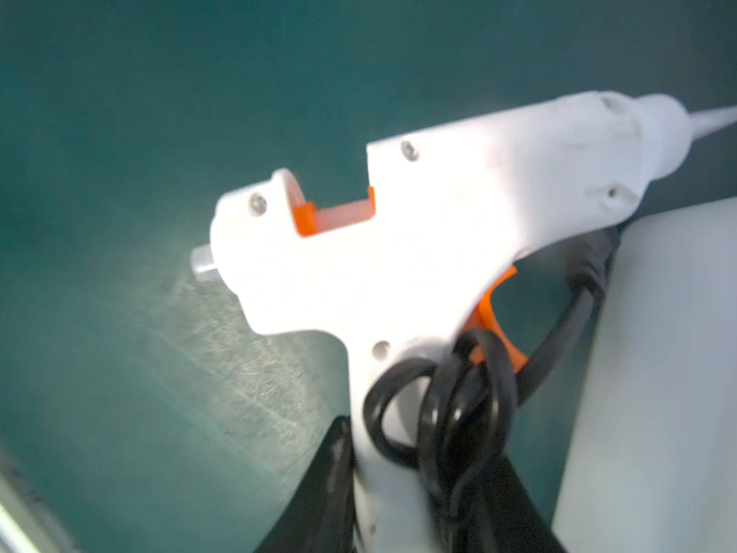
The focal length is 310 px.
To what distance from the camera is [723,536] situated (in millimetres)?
125

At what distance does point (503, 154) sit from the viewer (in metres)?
0.072

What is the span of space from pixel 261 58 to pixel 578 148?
0.206 meters

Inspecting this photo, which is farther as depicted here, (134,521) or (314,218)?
(134,521)

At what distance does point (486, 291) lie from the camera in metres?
0.078

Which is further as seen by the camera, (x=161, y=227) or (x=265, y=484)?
(x=265, y=484)

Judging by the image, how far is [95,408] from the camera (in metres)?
0.235

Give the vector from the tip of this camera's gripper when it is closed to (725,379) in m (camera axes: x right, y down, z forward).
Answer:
(0.166, 0.002, 0.042)

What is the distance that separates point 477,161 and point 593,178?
0.031 m

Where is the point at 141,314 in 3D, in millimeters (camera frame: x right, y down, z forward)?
(-152, 23, 226)

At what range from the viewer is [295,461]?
244 millimetres

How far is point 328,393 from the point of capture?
23.7 cm

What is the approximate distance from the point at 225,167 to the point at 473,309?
19.5 centimetres

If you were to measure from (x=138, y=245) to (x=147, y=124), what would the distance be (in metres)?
0.073

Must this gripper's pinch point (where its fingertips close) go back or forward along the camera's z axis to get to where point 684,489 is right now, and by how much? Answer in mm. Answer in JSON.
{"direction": "forward", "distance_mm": 55}

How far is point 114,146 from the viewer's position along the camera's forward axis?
0.211m

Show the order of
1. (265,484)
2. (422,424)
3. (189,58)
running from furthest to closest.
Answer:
(265,484) → (189,58) → (422,424)

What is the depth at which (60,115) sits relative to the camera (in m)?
0.208

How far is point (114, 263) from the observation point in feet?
0.725

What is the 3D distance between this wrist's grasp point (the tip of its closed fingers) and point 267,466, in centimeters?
18.9

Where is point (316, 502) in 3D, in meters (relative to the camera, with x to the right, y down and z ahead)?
(-0.011, 0.045, 0.070)

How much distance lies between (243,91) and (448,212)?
0.193 meters

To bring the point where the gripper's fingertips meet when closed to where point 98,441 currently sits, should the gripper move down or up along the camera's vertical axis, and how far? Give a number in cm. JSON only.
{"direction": "down", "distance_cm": 6.0}

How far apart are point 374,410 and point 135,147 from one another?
0.229 metres

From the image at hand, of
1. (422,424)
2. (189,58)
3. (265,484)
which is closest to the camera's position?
(422,424)

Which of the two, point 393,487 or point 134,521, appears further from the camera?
point 134,521

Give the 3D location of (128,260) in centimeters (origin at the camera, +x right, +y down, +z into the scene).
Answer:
(-15.7, -1.0, 22.1)
